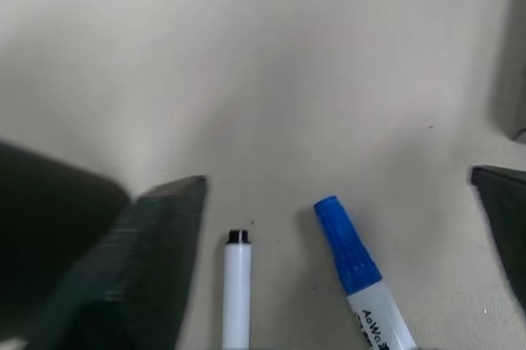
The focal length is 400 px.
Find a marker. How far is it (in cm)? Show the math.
Pixel: (383, 327)
Opposite edges: (347, 296), (382, 279)
Size in the image = sqrt((382 - 347)^2 + (296 - 279)^2) = 39 px
Physical size: about 1.2 cm
Depth = focal length * physical size / size in the image = 400 * 1.2 / 39 = 12.3 cm
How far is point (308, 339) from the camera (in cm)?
13.4
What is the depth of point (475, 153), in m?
0.140
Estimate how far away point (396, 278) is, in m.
0.133
